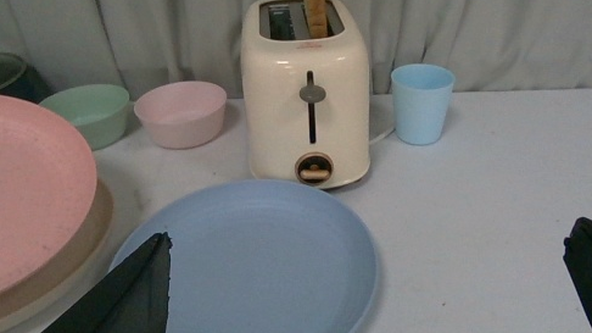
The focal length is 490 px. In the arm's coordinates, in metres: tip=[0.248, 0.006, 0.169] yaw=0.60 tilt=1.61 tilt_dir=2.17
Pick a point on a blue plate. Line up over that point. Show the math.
Blue plate: pixel (256, 281)
Spot straight below the gripper: below the image
Offset right in the image ≈ -0.063 m
Offset up in the image ≈ 0.235 m
Image right, in the arm's axes = (cos(yaw), sin(yaw)) = (cos(0.60), sin(0.60)) = (0.825, 0.565)
Image up, in the arm's axes = (-sin(yaw), cos(yaw)) = (-0.565, 0.825)
Move = offset right · image right + offset up · image up = -0.063 · (0.825, 0.565) + 0.235 · (-0.565, 0.825) = (-0.185, 0.158) m
Target = tip + move = (0.248, 0.006) + (-0.185, 0.158) = (0.063, 0.164) m
Distance to move = √((-0.185)² + 0.158²) = 0.243 m
Lined up before the move (within 0.02 m)? 0.243 ≥ 0.02, so no
